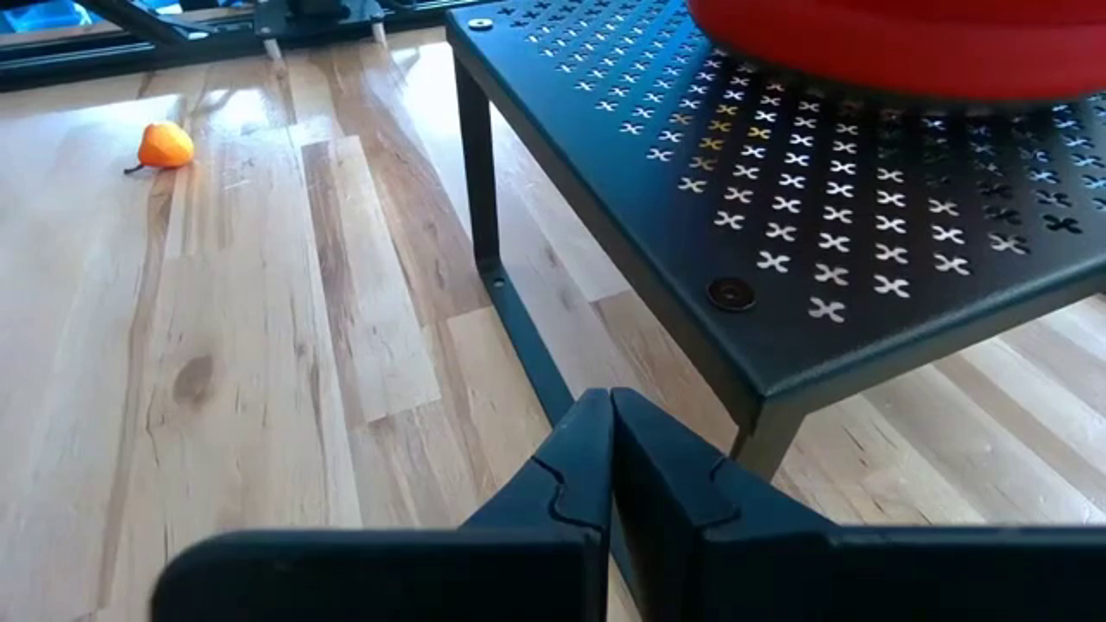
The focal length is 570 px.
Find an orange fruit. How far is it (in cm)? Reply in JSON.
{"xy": [165, 145], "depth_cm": 39.4}
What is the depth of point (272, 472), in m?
0.233
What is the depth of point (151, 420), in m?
0.252
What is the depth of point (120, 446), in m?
0.243
